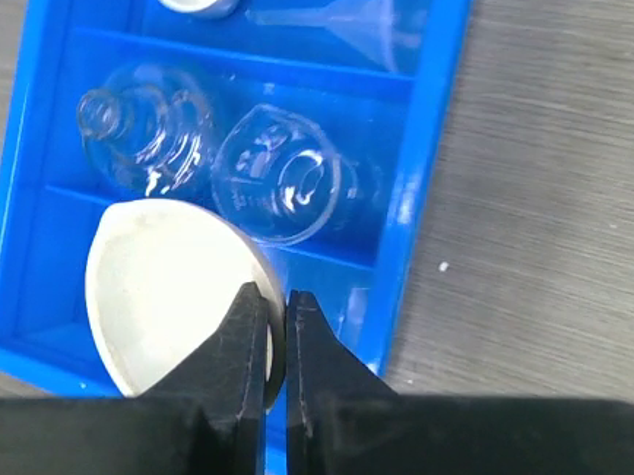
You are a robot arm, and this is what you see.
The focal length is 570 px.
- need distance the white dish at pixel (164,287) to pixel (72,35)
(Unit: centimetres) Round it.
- 19 cm
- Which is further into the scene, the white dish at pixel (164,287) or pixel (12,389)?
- Pixel (12,389)
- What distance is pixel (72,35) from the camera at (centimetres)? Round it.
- 28 cm
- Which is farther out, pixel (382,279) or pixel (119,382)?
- Pixel (382,279)
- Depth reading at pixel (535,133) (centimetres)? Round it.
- 29 cm
